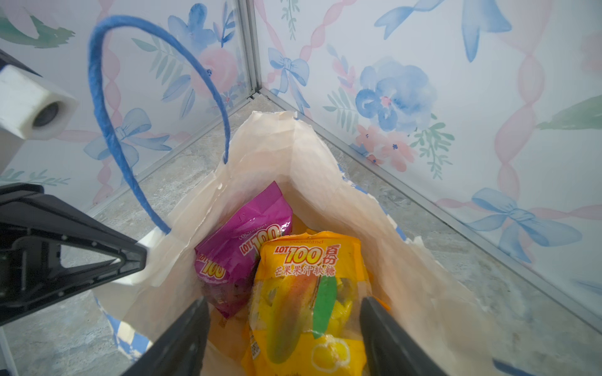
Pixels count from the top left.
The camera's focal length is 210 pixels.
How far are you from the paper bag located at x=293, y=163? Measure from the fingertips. 21.2 cm
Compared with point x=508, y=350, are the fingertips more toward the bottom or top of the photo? top
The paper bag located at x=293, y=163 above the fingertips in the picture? yes
